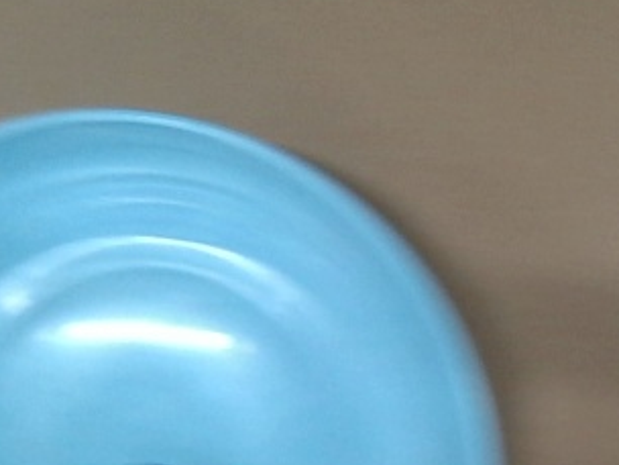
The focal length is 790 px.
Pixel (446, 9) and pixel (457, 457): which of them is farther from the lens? pixel (446, 9)
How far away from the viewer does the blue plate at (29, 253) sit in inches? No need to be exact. 9 inches
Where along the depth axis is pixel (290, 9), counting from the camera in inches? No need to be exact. 9 inches
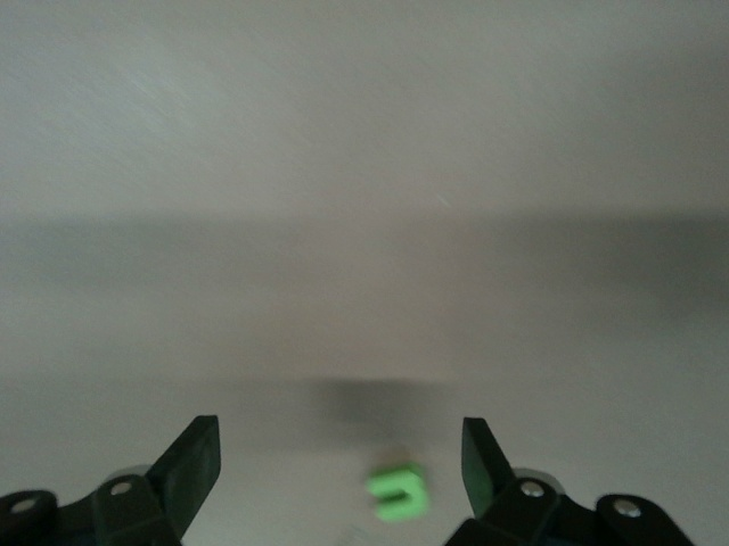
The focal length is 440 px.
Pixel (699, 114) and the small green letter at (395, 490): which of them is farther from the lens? the small green letter at (395, 490)
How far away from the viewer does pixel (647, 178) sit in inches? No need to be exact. 7 inches
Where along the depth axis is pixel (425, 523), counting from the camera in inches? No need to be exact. 8 inches
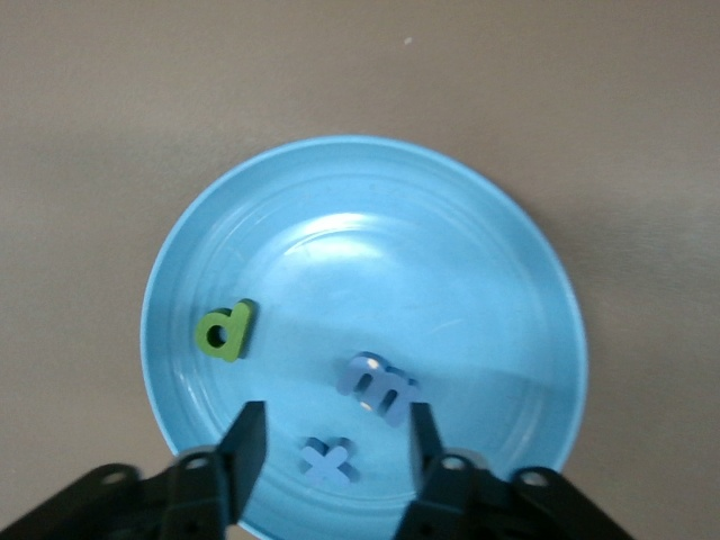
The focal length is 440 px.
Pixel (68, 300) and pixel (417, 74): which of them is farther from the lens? pixel (68, 300)
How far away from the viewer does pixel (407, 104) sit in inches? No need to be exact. 8 inches
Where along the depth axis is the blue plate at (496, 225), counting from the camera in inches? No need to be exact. 7 inches
